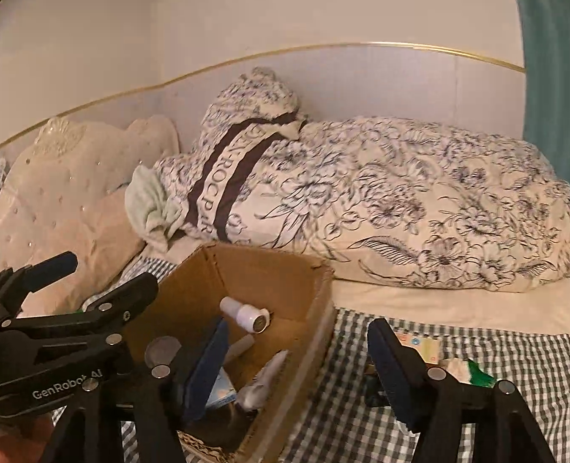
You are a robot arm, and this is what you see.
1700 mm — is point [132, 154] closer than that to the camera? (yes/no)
Yes.
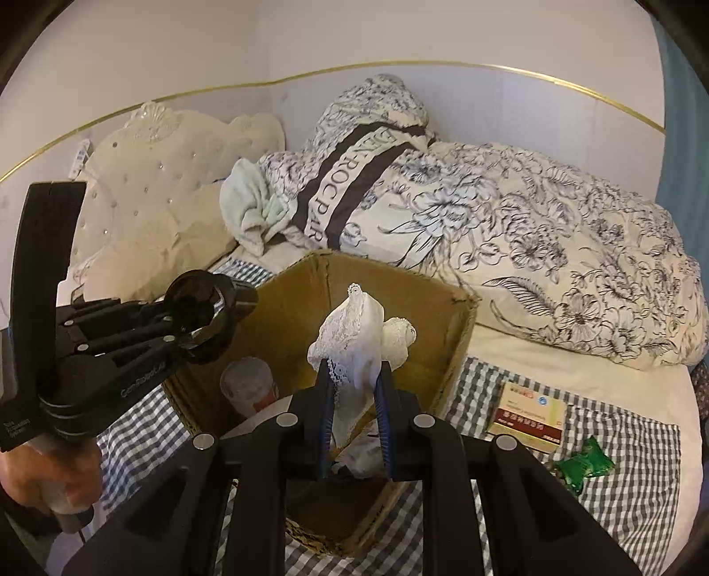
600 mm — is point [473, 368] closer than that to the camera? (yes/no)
Yes.
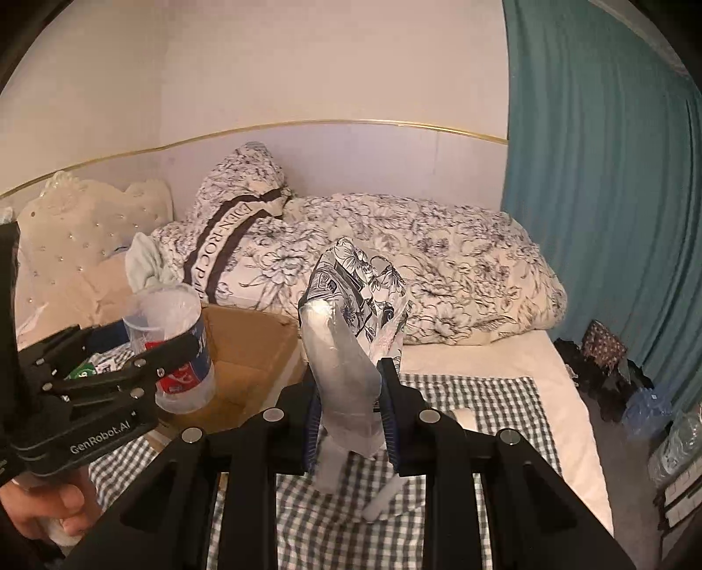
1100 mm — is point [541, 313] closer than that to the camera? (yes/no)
Yes.
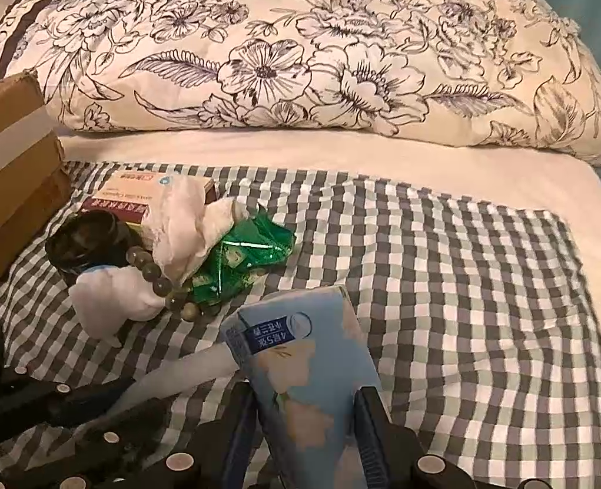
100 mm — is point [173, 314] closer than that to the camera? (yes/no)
No.
